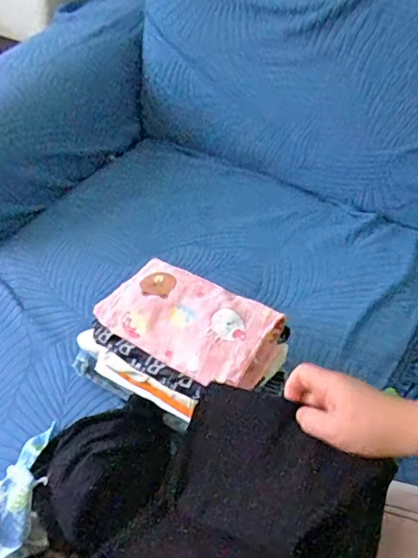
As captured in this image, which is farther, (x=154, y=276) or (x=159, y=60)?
(x=159, y=60)

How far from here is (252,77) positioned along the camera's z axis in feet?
3.90

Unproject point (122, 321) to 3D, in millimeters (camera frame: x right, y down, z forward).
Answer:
(-116, 57, 708)

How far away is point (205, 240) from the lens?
104.6cm

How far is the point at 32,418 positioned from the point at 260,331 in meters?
0.39

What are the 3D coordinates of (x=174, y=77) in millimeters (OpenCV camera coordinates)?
(-78, -449, 1240)

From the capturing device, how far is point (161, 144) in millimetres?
1241

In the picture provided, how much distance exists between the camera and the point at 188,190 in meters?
1.13

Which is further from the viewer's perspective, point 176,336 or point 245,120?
point 245,120

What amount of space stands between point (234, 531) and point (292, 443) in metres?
0.10

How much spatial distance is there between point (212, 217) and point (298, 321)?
290mm

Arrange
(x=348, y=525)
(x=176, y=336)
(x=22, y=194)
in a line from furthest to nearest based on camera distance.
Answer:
(x=22, y=194), (x=176, y=336), (x=348, y=525)

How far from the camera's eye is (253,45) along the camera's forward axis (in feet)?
3.84

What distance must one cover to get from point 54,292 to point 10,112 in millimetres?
466

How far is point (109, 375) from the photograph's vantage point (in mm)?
765

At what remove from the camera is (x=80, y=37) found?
122.6 centimetres

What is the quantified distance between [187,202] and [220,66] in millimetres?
337

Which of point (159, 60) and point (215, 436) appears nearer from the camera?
point (215, 436)

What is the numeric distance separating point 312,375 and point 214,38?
0.94 meters

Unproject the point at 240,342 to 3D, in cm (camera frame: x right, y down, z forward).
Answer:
(3.9, 7.8, 65.0)

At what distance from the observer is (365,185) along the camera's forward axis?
1093 millimetres

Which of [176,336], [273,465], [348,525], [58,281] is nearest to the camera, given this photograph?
[348,525]

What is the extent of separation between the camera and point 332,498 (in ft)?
1.52
